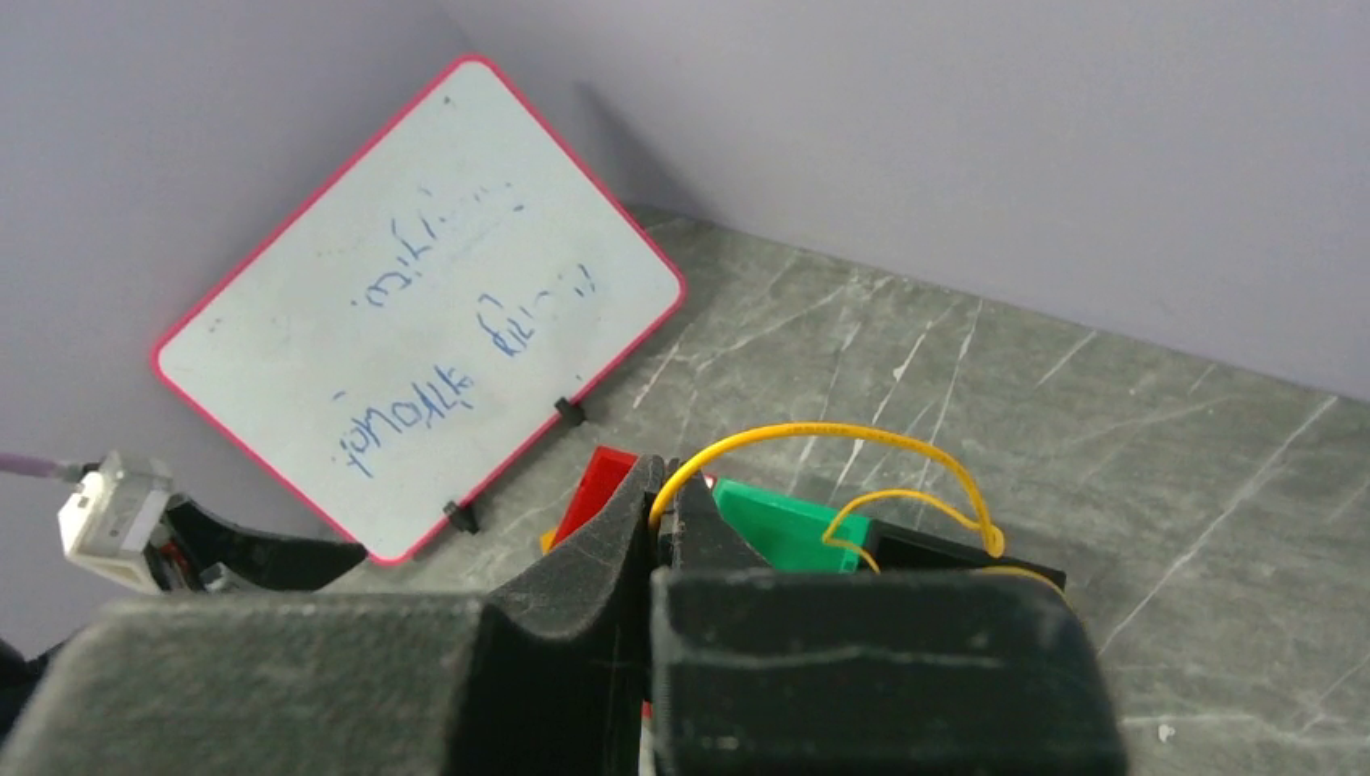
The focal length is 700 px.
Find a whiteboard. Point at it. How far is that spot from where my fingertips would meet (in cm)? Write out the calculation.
Where the fingertips would meet: pixel (670, 473), depth ~ 14.9 cm
Whiteboard: pixel (459, 283), depth ~ 65.8 cm
Ahead = object depth - fingertip depth = 65.8 - 14.9 = 50.9 cm
Right of the fingertips ~ -21.8 cm
Down from the fingertips ~ -11.4 cm
Distance = sqrt(ahead**2 + right**2 + down**2) = sqrt(50.9**2 + (-21.8)**2 + (-11.4)**2) = 56.5 cm
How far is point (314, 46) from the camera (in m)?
0.655
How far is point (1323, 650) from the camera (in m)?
0.409
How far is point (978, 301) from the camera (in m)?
0.606
